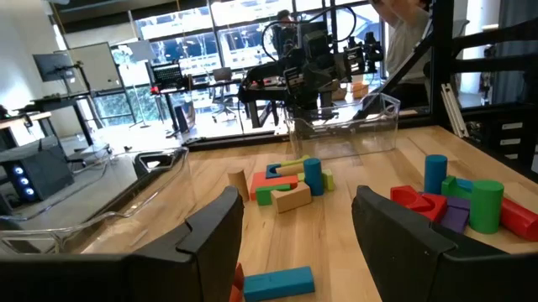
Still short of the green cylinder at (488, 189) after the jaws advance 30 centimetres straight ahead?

No

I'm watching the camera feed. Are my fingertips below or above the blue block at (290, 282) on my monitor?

In the image, the fingertips are above the blue block at (290, 282).

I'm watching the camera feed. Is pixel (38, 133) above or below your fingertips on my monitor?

Pixel (38, 133) appears above the fingertips in the shot.

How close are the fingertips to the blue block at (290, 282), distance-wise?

The blue block at (290, 282) sits 199 millimetres from the gripper's fingertips.

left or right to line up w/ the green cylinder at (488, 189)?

Relative to my fingers, the green cylinder at (488, 189) is on my right.

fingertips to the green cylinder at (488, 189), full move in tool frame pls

The TCP reaches the green cylinder at (488, 189) after a tool-frame translation of 232 millimetres right, 85 millimetres down and 174 millimetres forward.

